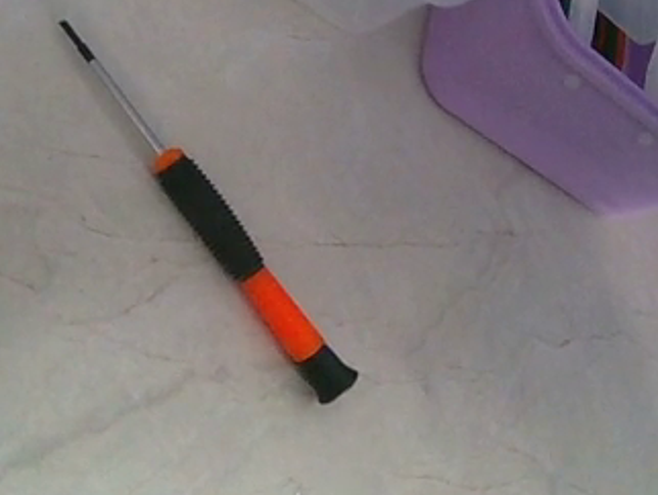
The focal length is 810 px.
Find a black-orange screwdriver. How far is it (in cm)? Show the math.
Pixel: (182, 181)
Opposite edges: (62, 24), (343, 393)
Apparent span = √((343 − 62)² + (393 − 24)²) = 464 px
Real span ≈ 14.4 cm
Distance = focal length × real span ÷ apparent span = 810 × 14.4 ÷ 464 = 25.1 cm
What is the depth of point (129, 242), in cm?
24.1
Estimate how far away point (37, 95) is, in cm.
23.6
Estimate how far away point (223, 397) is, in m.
0.246
